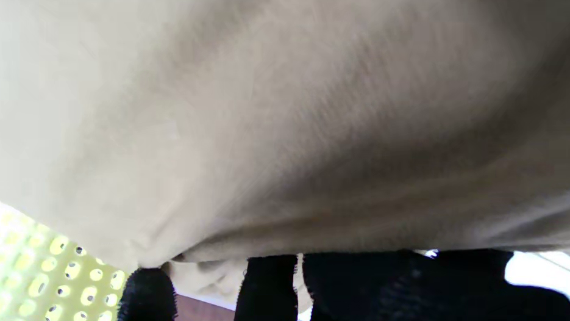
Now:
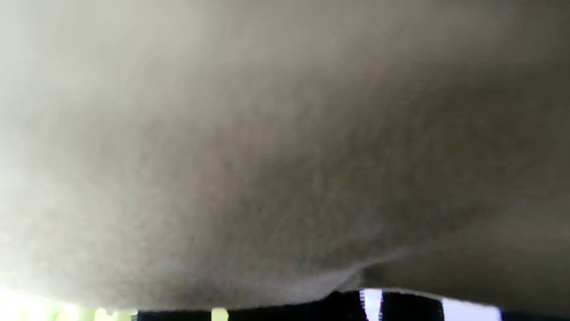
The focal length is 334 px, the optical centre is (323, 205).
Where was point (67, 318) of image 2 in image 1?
[26, 308]
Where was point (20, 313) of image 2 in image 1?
out of view
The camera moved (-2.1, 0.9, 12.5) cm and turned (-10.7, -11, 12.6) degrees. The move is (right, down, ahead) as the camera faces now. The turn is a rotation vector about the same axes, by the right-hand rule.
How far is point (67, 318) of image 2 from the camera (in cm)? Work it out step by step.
In image 1: (26, 308)
Lens distortion: small
With the camera's turn undone = (26, 308) rotated by (10.7, 11, -12.6) degrees = (153, 279)
Disparity in x = 153 - 67 = 86 px
Pixels from centre = 153 - 323 = -170 px
Depth = (focal length * move right - pixels from centre * move ahead) / disparity = (334 * (-2.1) - (-170) * 12.5) / 86 = (-701.4 - (-2125)) / 86 = 1423.6 / 86 = 16.6 cm
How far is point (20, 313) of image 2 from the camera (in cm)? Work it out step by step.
In image 1: out of view, so can't triangulate
Depth by eye ≈ 17.4 cm
